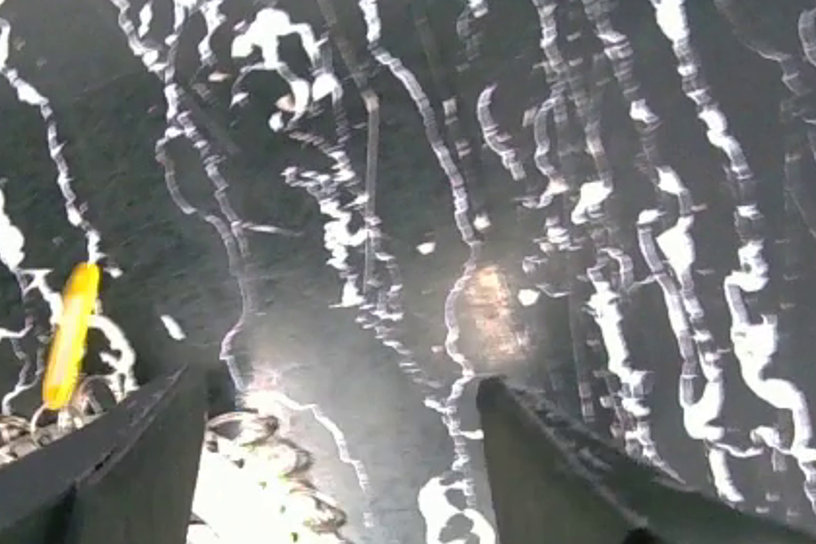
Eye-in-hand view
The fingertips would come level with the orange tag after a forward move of seven centimetres.
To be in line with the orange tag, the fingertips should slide nine centimetres to the left.
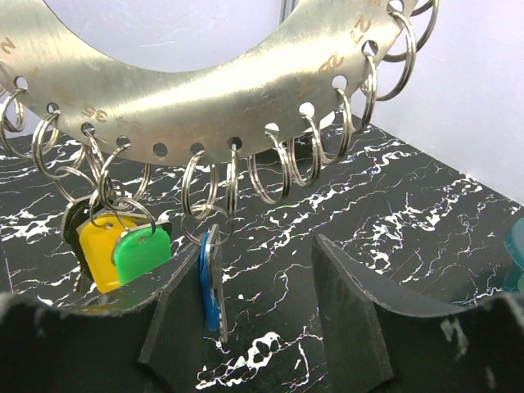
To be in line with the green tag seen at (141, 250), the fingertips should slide five centimetres to the left.
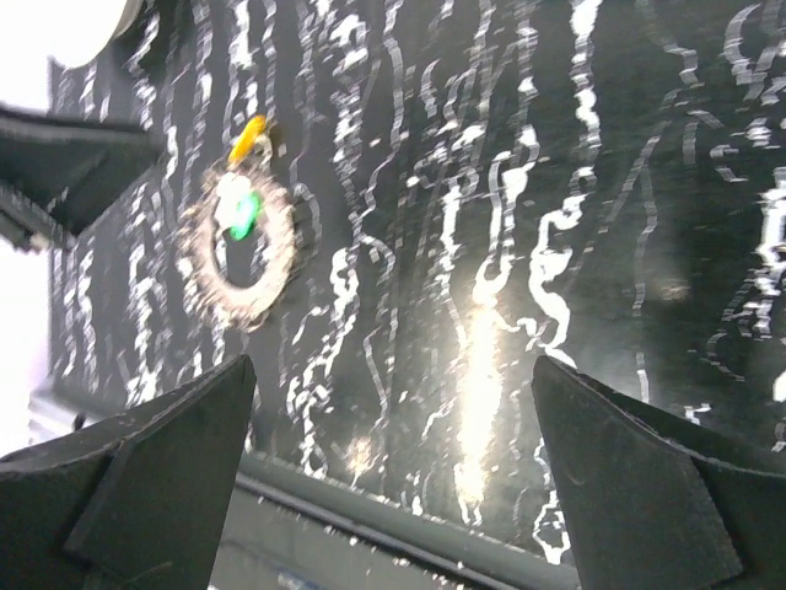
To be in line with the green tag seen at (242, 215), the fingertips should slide fifteen centimetres to the left.
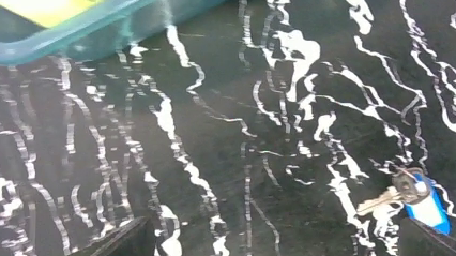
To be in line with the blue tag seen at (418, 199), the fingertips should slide ten centimetres to the right.
